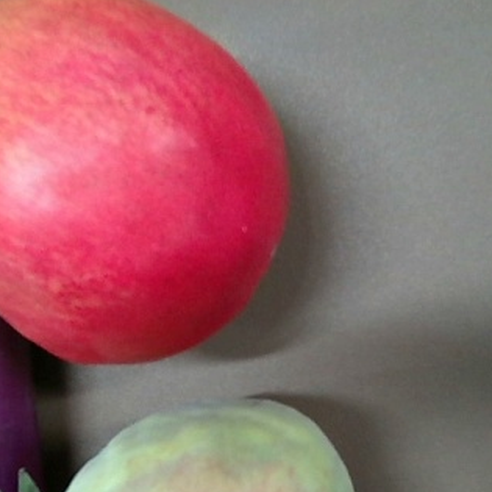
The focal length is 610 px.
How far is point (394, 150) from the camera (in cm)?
15.9
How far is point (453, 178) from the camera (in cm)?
15.6
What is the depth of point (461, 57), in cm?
15.4
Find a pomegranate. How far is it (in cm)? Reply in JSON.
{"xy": [94, 155], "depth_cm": 9.8}
